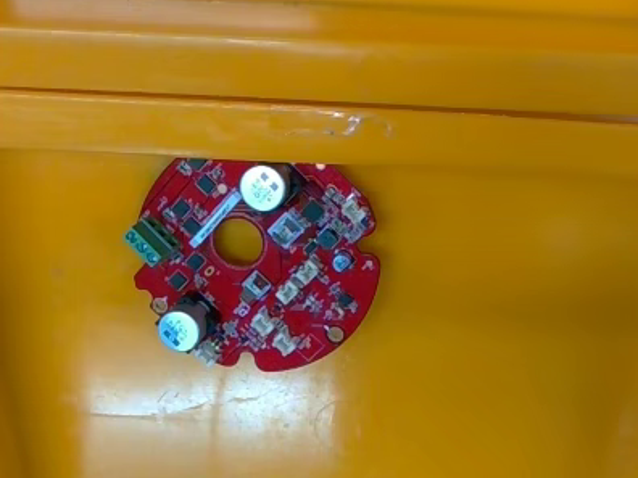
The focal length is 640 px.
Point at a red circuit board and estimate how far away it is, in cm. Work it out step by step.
Position in the image: (302, 306)
Edge pixels: (162, 261), (379, 272)
Apparent size = sqrt((379 - 162)^2 + (272 - 261)^2) = 217 px
Real size: about 8.1 cm
Distance = focal length * real size / apparent size = 640 * 8.1 / 217 = 23.9 cm
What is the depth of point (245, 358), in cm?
26.3
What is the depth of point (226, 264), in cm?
23.4
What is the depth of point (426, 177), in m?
0.232
